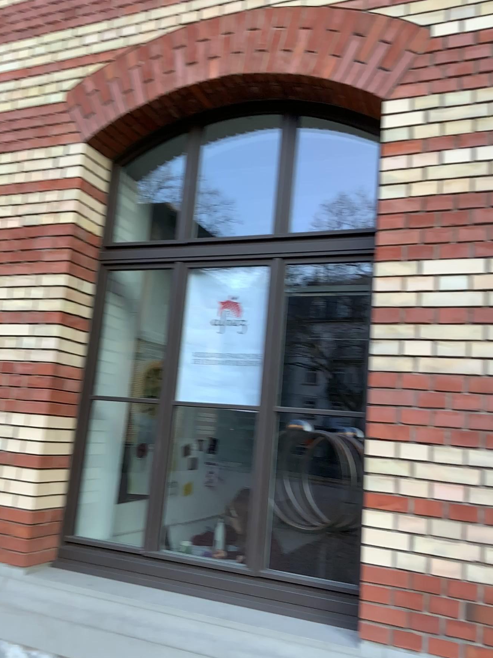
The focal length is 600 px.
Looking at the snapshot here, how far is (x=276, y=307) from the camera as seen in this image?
3018 mm

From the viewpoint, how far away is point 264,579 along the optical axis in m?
2.76

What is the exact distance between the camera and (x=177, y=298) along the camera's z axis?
10.8ft

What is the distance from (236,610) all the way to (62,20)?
3463mm

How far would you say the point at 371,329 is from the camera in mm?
2582

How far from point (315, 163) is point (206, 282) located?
1632mm

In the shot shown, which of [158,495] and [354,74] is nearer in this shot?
[354,74]

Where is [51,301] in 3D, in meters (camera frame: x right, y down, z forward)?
(-1.09, -0.15, 3.32)

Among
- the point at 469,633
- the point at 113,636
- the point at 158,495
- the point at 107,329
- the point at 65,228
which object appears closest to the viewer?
the point at 469,633

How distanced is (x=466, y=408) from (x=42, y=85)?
119 inches

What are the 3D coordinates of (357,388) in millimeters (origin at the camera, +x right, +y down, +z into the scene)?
(478, 258, 2564)

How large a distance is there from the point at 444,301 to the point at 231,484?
241 centimetres

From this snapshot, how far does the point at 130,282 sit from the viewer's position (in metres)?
4.22

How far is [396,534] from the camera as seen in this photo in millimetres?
2382

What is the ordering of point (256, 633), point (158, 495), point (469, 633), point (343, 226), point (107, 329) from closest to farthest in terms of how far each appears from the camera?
point (469, 633)
point (256, 633)
point (158, 495)
point (107, 329)
point (343, 226)

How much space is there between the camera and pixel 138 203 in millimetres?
4620

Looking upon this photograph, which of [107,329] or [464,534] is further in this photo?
[107,329]

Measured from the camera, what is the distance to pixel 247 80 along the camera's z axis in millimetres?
3083

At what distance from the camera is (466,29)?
8.74ft

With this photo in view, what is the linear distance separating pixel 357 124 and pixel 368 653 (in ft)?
8.09

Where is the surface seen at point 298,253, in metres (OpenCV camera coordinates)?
(0.27, -0.38, 3.04)

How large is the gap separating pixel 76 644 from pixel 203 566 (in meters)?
0.65

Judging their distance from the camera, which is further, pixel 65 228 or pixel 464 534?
pixel 65 228
